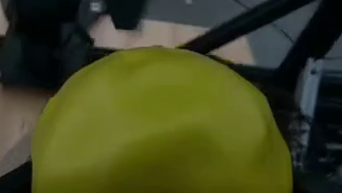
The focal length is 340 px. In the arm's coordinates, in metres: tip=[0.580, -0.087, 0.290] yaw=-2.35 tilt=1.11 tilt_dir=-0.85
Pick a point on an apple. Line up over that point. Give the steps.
Apple: pixel (162, 166)
Going straight down, the gripper lands at: (158, 181)
Offset right in the picture ≈ -0.006 m
Offset up in the picture ≈ -0.018 m, ignoring height (the point only appears above the landing spot because of the viewpoint)
Picture right, in the arm's axes = (cos(yaw), sin(yaw)) = (cos(-2.35), sin(-2.35)) = (-0.703, -0.711)
Picture up, in the arm's axes = (-sin(yaw), cos(yaw)) = (0.711, -0.703)
Move = offset right × picture right + offset up × picture up = -0.006 × (-0.703, -0.711) + (-0.018) × (0.711, -0.703) = (-0.009, 0.017) m
Target = tip + move = (0.580, -0.087) + (-0.009, 0.017) = (0.571, -0.070) m
Length of the move = √((-0.009)² + 0.017²) = 0.019 m
Lined up before moving (within 0.02 m)? 0.019 < 0.02, so yes
